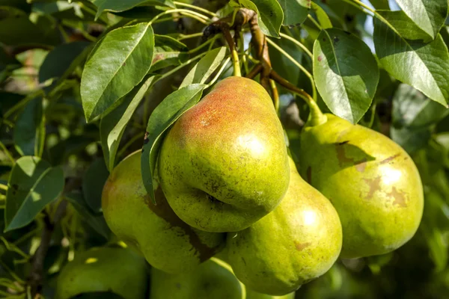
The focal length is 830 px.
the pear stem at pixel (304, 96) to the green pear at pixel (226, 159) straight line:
14.0 cm
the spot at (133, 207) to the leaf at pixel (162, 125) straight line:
6.9 cm
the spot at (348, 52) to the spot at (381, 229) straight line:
11.3 cm
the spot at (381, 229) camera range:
52.0 cm
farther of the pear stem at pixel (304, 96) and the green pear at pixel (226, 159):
The pear stem
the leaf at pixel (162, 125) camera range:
45.7 cm
